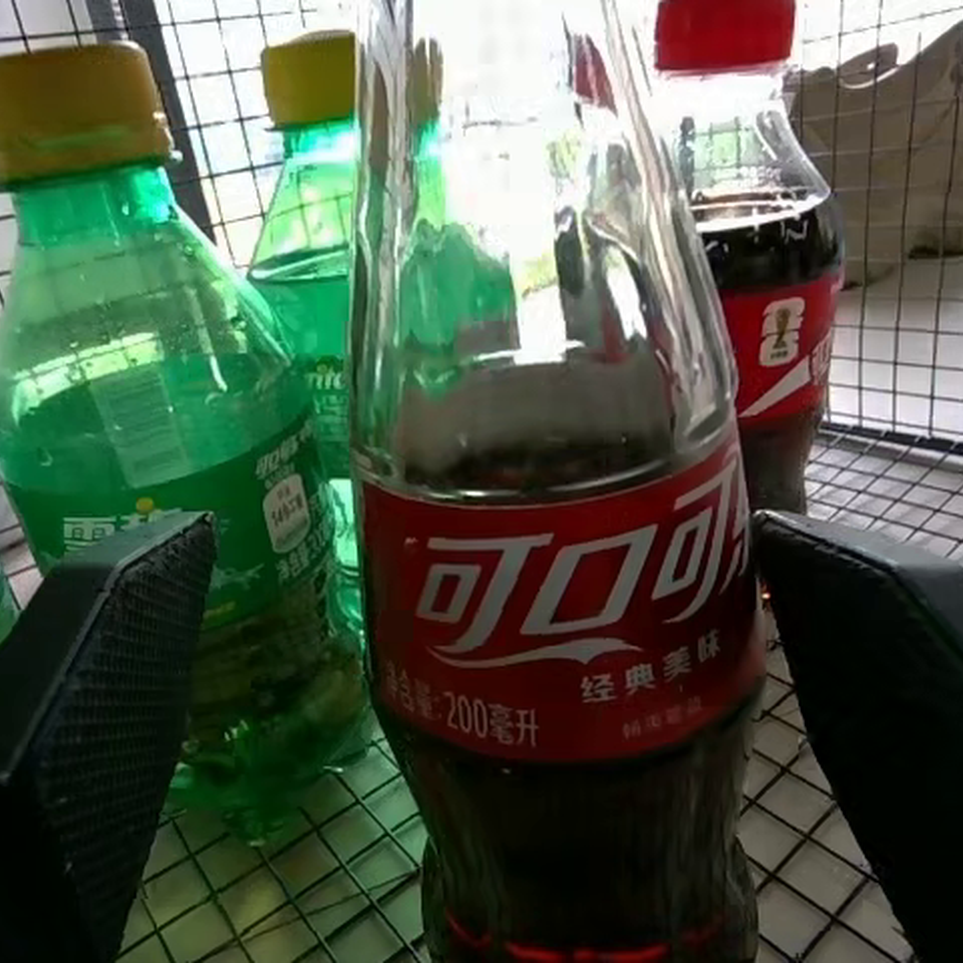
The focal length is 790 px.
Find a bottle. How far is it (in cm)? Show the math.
Position in the image: (566, 647)
Endpoints: (358, 497), (740, 468)
Size in the image = sqrt((740 - 358)**2 + (497 - 468)**2) = 383 px
Real size ~ 4.3 cm
Distance = focal length * real size / size in the image = 790 * 4.3 / 383 = 8.9 cm
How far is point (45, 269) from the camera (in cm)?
13.6
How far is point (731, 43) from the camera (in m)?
0.172
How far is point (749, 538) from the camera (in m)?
0.092
